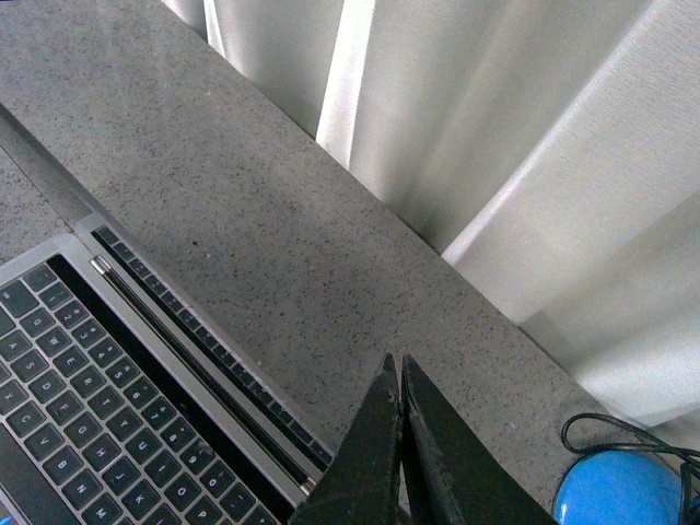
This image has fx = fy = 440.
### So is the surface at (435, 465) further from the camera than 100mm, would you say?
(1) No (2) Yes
1

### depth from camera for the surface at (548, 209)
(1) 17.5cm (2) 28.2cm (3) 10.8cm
2

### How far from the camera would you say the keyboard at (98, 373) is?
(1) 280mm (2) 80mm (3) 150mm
1

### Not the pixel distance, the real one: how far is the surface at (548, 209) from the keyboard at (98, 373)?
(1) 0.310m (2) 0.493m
1

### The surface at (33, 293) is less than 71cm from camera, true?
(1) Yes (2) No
1

